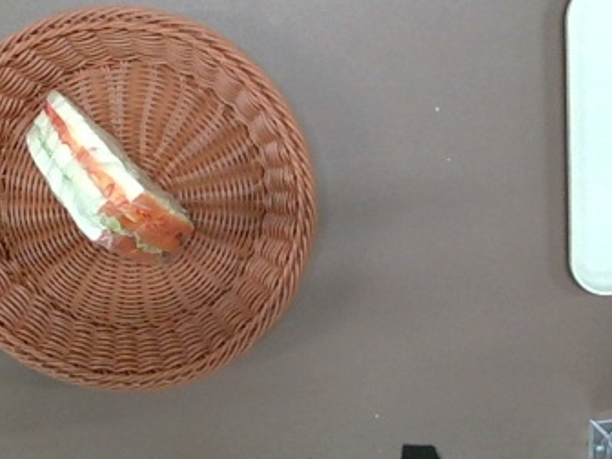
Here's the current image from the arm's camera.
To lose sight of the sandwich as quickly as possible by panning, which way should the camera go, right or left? right
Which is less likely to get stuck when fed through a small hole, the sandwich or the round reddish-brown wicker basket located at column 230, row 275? the sandwich
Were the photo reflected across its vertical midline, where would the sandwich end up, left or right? right
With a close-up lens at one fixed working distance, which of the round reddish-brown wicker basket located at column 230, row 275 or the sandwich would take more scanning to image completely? the round reddish-brown wicker basket
